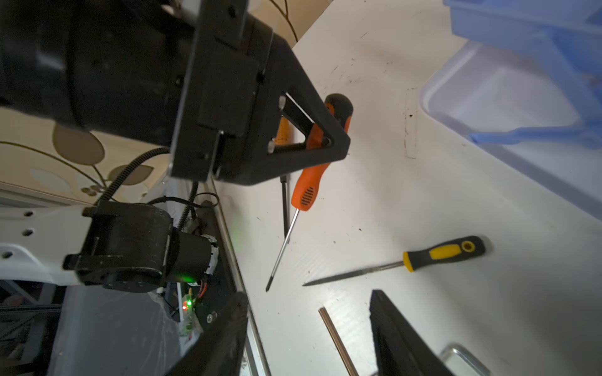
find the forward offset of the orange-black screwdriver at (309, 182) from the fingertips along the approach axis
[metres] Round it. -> 0.08 metres
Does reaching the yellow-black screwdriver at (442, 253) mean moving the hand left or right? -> Right
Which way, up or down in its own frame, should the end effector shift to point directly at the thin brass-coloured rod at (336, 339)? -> Down
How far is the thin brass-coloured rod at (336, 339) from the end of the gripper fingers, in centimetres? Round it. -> 14 centimetres
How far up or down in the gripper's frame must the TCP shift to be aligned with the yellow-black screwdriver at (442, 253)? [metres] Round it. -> Down by 0.04 metres
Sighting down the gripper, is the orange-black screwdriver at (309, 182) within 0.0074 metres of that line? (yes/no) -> No
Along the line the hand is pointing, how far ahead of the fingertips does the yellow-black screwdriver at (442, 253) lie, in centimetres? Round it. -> 7 centimetres
